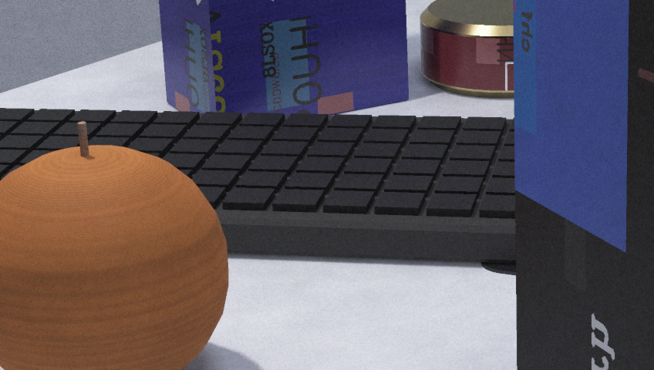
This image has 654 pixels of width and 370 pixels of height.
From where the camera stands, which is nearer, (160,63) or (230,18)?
(230,18)

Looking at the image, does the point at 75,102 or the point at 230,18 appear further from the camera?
the point at 75,102

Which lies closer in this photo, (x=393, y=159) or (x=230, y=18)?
(x=393, y=159)

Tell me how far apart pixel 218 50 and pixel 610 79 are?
0.393 meters

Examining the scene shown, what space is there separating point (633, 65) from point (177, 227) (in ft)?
0.559

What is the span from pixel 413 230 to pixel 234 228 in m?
0.066

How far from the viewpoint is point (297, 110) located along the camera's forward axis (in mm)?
783

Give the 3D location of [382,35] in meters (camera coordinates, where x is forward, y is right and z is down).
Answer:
(0.792, 0.026, -0.069)

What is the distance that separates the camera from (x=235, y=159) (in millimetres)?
680

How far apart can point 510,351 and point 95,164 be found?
14.4 cm

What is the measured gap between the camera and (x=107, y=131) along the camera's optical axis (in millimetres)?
723

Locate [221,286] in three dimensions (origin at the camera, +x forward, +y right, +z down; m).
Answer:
(0.514, -0.031, 0.030)

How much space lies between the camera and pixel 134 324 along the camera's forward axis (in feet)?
1.603

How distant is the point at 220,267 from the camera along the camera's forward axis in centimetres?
51.1

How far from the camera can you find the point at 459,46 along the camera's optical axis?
2.630 ft

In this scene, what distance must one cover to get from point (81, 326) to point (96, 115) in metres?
0.272

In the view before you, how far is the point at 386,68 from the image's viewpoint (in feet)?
2.619

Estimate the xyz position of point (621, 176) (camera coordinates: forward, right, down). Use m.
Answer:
(0.385, 0.066, -0.002)

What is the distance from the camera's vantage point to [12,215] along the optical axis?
0.494 m

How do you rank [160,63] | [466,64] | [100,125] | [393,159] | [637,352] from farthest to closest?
[160,63], [466,64], [100,125], [393,159], [637,352]

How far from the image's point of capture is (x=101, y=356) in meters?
0.491

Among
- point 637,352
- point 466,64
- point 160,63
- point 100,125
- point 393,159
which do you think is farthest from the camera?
point 160,63

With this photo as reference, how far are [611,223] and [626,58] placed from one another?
41mm
